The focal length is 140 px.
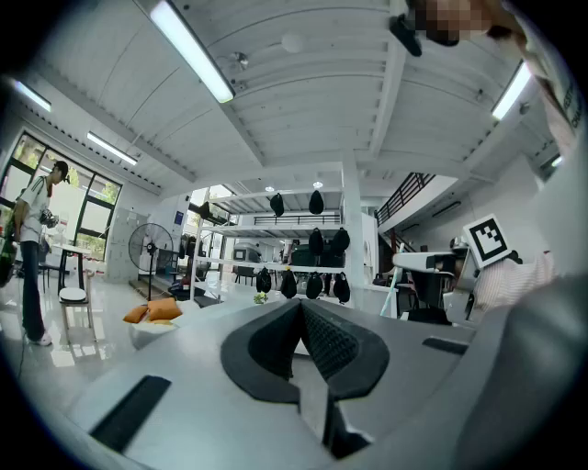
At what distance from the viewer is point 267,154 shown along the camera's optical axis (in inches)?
89.99

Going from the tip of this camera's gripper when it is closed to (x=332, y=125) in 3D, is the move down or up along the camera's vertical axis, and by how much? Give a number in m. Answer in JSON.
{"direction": "up", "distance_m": 1.575}

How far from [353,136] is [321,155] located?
604 millimetres

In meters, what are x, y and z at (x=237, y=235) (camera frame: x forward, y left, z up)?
(2.232, 0.993, -0.038)

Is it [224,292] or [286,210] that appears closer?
[224,292]

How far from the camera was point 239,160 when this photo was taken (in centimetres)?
239.9

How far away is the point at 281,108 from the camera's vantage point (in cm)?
142.9

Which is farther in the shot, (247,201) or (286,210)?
(286,210)

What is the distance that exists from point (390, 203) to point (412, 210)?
63.11 inches

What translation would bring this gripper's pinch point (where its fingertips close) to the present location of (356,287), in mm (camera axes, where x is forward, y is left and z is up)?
(1090, -553, -463)

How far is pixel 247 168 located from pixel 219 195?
159.78 inches

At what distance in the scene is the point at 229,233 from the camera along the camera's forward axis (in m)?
2.069

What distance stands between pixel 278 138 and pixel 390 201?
5.395 m

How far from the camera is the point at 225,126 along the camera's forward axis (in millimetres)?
1626

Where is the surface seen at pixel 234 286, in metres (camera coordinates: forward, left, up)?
(1.849, 0.897, -0.784)

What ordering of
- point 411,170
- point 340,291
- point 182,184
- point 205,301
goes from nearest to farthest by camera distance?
1. point 340,291
2. point 411,170
3. point 205,301
4. point 182,184

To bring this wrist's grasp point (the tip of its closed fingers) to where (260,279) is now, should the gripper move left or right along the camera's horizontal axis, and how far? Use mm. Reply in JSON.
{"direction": "left", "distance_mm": 369}

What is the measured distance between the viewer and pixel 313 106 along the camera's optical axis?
4.521ft

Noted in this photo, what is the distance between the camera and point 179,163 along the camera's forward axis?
2.314 meters

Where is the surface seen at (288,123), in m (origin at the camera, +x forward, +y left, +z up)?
(1.657, 0.106, 1.552)

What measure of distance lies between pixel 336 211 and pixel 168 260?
5.297 metres

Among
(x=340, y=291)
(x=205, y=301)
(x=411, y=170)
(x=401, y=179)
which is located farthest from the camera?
(x=401, y=179)

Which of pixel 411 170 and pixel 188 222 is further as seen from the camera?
pixel 188 222

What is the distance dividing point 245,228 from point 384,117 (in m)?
2.158

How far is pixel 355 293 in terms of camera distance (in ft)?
3.970

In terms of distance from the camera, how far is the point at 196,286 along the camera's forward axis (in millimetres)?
1585

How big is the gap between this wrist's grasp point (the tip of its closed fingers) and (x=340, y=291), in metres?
1.194
